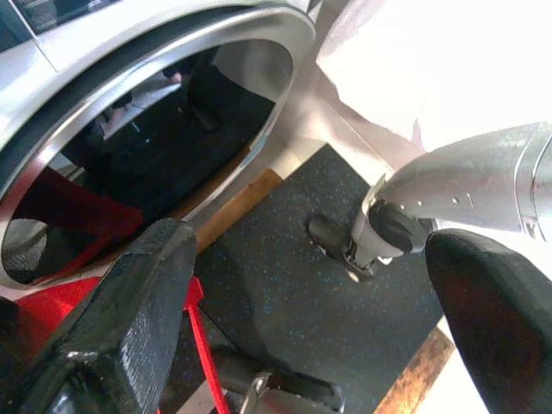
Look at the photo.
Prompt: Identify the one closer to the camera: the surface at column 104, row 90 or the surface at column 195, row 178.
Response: surface at column 104, row 90

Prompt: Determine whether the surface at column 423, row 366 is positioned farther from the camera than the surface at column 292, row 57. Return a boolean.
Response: True

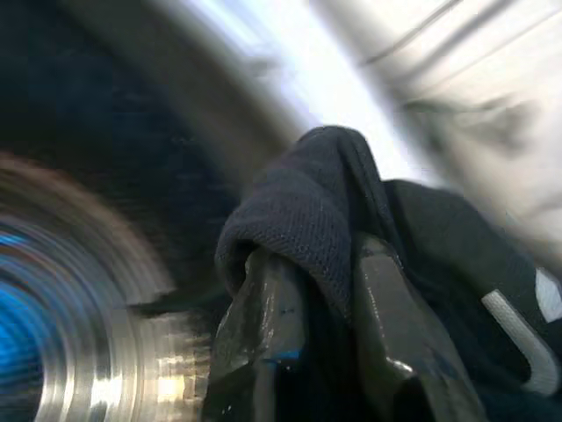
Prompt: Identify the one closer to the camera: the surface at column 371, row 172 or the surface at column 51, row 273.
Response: surface at column 371, row 172

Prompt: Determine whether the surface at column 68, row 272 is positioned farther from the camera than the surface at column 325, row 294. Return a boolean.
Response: True

